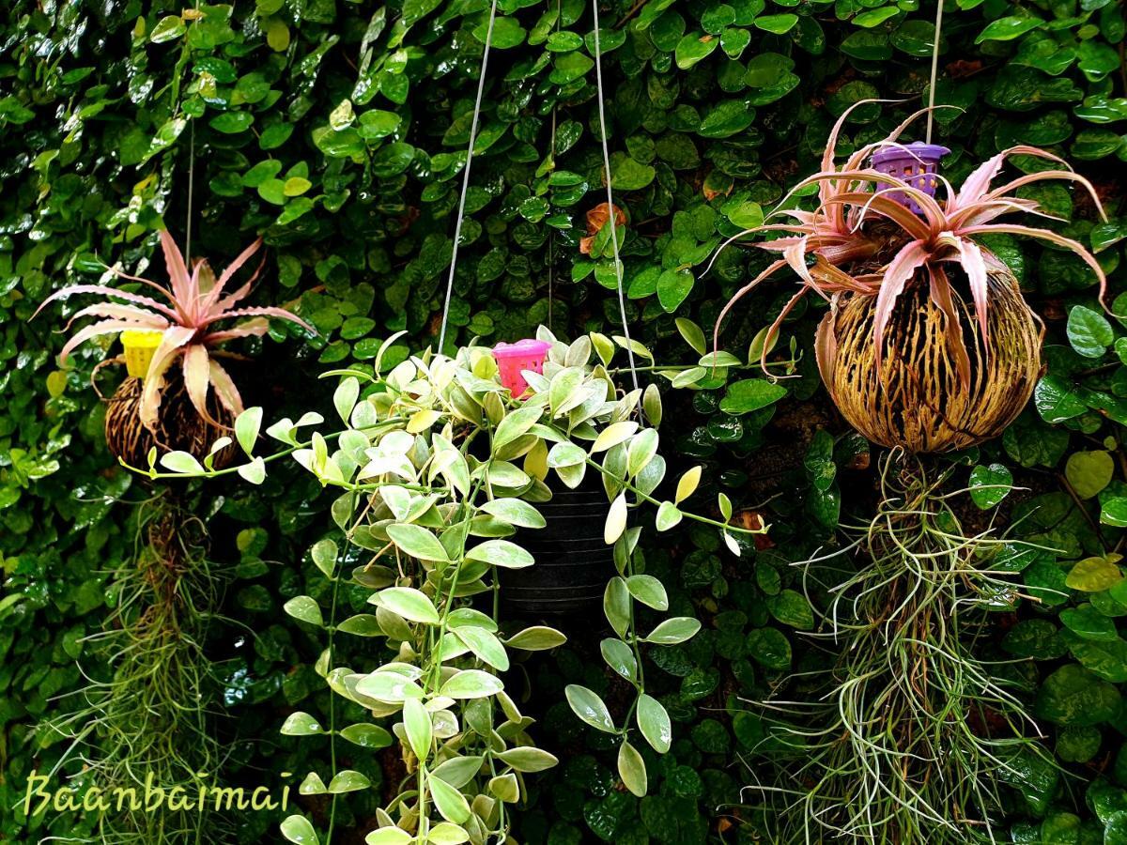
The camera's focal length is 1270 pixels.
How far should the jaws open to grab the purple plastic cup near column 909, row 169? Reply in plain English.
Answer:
5.0 cm
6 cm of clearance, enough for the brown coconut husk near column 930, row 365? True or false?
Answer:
False.
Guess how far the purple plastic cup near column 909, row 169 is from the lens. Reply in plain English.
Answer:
Approximately 81.2 cm.
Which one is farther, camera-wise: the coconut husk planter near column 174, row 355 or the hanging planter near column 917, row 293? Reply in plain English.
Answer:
The coconut husk planter sits farther back.
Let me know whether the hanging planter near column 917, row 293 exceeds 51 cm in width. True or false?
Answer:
False.
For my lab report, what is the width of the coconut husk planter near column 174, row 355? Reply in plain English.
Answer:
Something like 18.3 cm.
